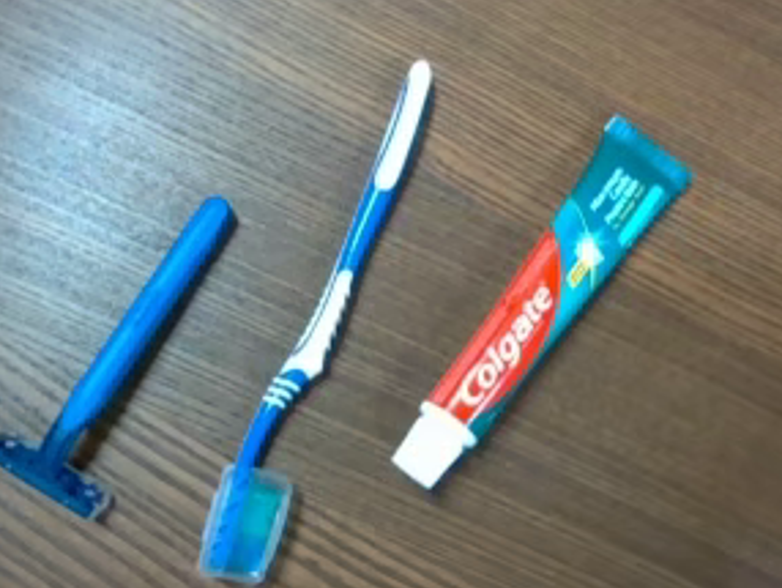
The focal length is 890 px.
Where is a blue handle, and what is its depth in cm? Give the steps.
Location: (214, 220)
Endpoints: (44, 466), (226, 200)
Apparent size = √((226 - 44)² + (466 - 200)²) = 322 px
Physical size ≈ 10.5 cm
Depth = focal length × physical size / apparent size = 890 × 10.5 / 322 = 29.0 cm
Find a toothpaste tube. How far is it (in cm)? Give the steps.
Location: (632, 184)
Endpoints: (400, 469), (656, 144)
Apparent size = √((656 - 400)² + (469 - 144)²) = 414 px
Physical size ≈ 14.4 cm
Depth = focal length × physical size / apparent size = 890 × 14.4 / 414 = 31.0 cm
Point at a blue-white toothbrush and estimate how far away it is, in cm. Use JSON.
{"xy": [250, 507], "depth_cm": 28.4}
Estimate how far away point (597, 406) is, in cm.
30.6
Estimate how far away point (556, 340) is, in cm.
29.7
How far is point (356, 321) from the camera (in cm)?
30.6
